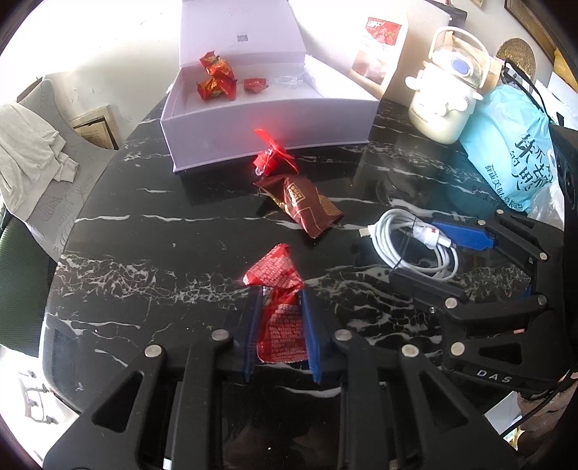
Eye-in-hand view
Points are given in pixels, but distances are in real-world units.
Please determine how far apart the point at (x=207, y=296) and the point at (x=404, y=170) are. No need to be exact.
9 in
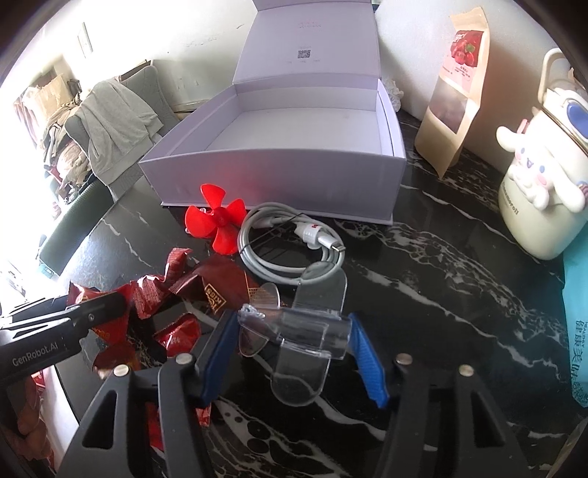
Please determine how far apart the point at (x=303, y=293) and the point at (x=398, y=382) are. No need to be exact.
3 in
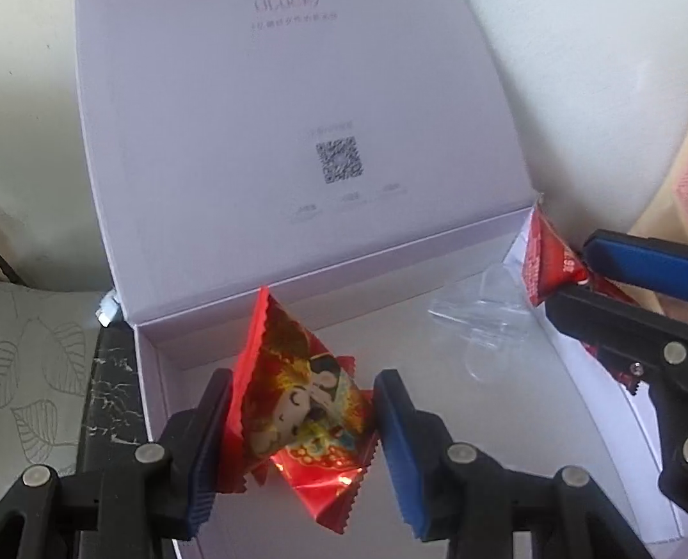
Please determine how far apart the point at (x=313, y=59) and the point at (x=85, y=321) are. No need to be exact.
22 in
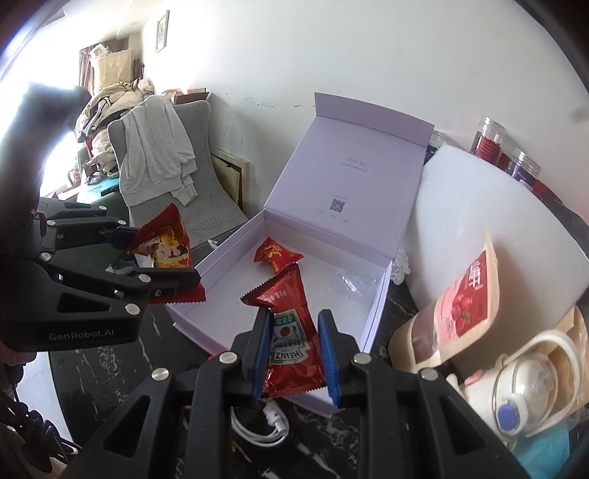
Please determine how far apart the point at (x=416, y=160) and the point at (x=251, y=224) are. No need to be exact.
12 in
